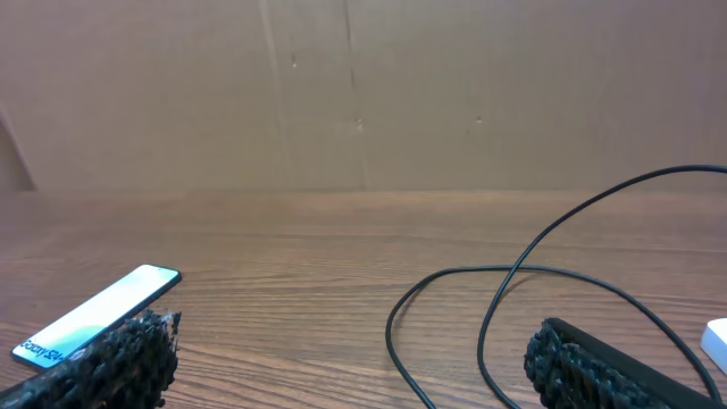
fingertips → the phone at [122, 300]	437 mm
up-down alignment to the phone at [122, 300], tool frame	208 mm down
